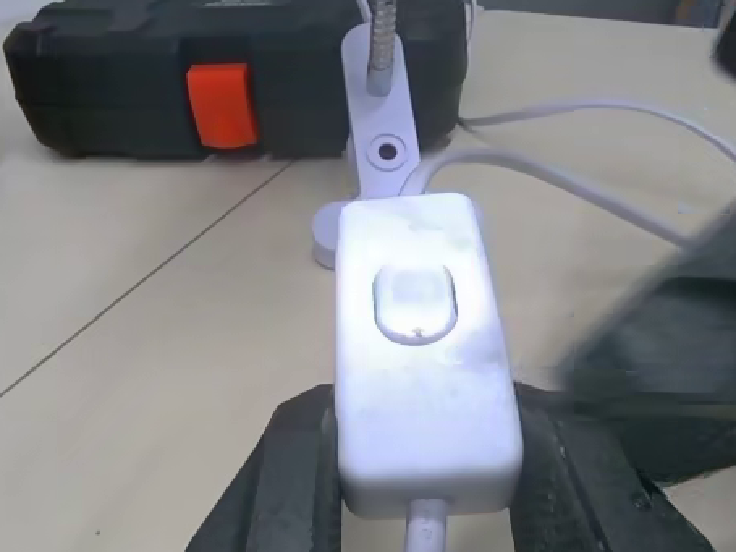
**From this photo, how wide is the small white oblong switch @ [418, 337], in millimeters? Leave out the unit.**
23

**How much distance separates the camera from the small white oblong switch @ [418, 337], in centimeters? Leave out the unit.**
8.6

